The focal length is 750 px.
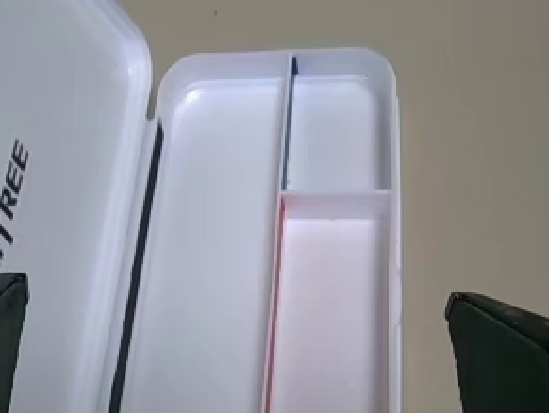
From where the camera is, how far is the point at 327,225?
0.26m

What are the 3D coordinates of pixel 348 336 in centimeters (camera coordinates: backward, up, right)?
(-23.4, -4.1, 2.2)

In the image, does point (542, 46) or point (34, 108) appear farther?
point (542, 46)

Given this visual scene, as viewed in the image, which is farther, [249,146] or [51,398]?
[249,146]

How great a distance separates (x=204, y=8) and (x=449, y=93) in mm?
109

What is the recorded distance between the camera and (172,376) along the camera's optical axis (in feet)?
0.76

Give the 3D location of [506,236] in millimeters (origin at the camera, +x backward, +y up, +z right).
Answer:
(-250, -10, 74)

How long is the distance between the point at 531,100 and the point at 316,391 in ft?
0.43

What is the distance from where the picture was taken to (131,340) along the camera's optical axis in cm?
23.9

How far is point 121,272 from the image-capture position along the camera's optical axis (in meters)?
0.24

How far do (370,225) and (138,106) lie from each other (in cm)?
9.5

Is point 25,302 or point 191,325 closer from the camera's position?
point 25,302

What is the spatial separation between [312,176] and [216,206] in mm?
35

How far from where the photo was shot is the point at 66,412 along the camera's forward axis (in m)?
0.21

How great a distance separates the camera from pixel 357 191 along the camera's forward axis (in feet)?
0.84

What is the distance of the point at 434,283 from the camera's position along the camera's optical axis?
0.797 ft

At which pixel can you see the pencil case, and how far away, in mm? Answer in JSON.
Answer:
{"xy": [340, 297], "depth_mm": 242}

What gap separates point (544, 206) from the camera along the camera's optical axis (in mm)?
254
